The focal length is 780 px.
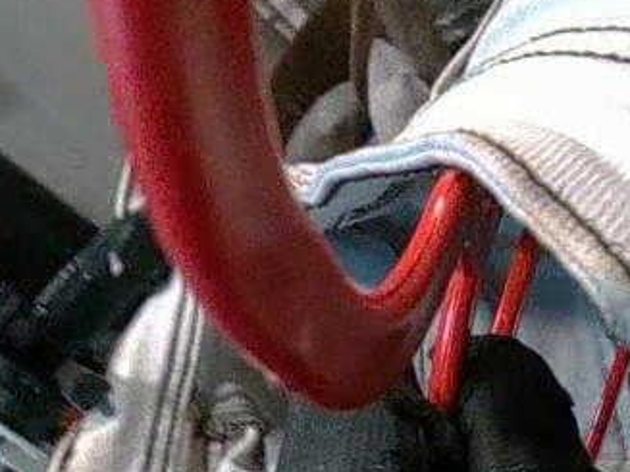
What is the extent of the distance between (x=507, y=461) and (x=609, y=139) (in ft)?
0.12

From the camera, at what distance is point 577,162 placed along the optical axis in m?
0.08

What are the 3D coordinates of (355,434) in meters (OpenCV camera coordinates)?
(0.003, 0.017, 0.066)

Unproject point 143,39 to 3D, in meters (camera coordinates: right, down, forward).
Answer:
(-0.010, -0.012, 0.048)

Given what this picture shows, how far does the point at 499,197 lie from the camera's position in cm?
7.6

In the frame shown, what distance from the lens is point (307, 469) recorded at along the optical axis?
6.6 cm

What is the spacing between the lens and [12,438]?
10.77 inches

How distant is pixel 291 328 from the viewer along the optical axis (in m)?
0.06

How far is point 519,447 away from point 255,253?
30mm

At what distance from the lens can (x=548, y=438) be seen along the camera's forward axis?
0.229 ft

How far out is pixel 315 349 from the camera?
0.06m

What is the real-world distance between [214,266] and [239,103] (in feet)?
0.04

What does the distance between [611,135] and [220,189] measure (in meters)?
0.05

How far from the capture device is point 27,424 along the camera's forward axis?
279 millimetres

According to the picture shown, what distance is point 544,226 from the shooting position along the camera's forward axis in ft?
0.24

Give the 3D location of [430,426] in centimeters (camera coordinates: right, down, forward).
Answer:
(1.0, 1.7, 6.9)

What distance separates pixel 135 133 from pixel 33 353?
0.27 m
